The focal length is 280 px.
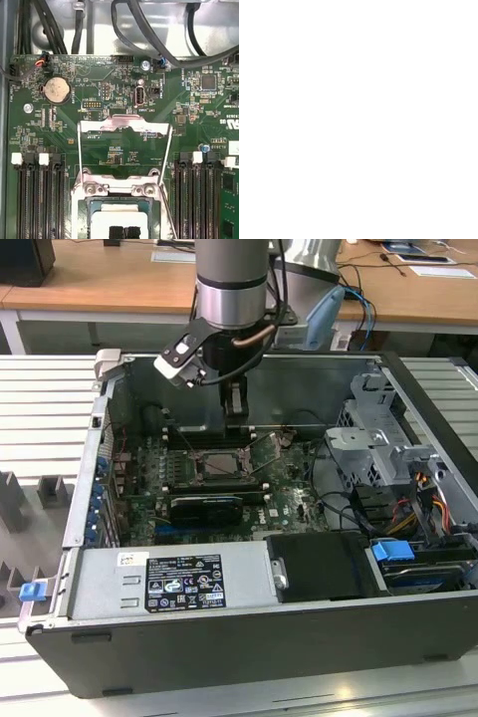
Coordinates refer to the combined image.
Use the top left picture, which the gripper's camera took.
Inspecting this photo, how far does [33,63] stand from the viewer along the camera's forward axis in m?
0.230

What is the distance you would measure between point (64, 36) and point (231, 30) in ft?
0.480

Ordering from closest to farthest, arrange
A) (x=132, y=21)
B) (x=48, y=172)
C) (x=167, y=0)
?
(x=167, y=0) → (x=48, y=172) → (x=132, y=21)

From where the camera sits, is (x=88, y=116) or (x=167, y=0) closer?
(x=167, y=0)

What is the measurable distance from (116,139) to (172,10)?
0.124 metres

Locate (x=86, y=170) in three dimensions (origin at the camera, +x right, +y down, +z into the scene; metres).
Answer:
(-0.027, 0.041, 0.224)

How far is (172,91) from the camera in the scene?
9.15 inches

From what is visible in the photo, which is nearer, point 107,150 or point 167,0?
point 167,0

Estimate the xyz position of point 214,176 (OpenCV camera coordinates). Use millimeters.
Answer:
(74, 45, 223)

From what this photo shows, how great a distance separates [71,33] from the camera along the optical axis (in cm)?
25.0

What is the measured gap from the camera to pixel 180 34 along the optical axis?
0.251m

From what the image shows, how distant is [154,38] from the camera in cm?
18.8

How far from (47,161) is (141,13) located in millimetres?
121

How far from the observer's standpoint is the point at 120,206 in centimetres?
21.6

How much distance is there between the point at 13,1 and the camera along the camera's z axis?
236 mm

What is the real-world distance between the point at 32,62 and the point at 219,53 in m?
0.151

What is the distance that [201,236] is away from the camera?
221 mm
